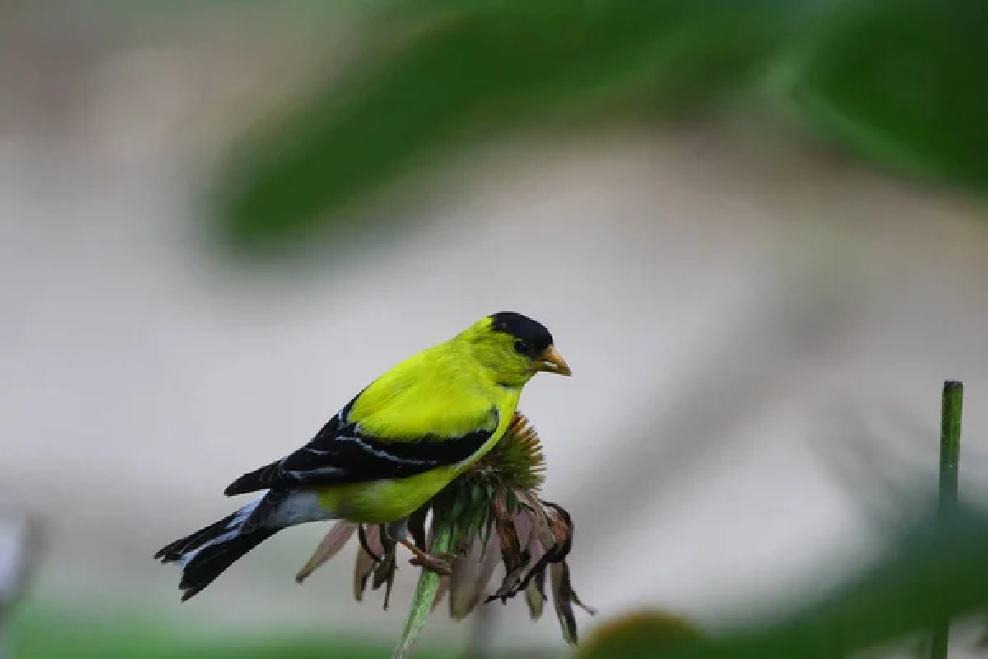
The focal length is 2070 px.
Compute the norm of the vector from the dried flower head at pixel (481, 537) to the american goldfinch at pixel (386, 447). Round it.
0.04 m or so.
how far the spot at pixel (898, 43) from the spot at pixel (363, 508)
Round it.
About 0.24 m apart.
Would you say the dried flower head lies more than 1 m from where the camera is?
No
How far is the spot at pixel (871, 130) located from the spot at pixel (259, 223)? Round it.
Approximately 0.11 m.
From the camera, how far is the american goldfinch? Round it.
About 0.55 m from the camera.
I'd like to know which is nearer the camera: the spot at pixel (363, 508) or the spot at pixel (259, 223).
That's the spot at pixel (259, 223).
